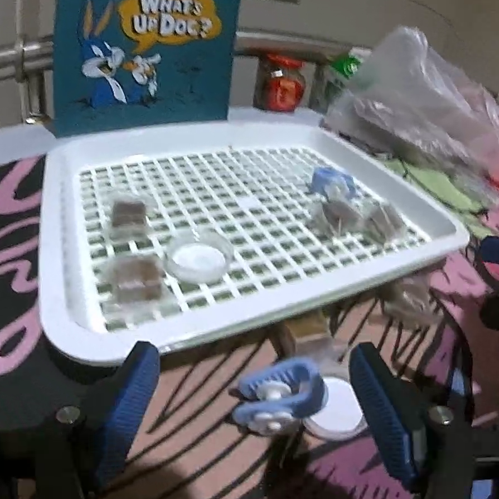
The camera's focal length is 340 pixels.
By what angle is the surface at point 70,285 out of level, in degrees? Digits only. 72
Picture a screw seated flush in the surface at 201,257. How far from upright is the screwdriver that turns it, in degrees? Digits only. 7
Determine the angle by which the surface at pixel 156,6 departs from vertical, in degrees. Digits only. 5
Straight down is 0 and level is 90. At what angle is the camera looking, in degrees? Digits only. 52
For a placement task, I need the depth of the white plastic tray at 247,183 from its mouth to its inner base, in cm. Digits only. 2.7
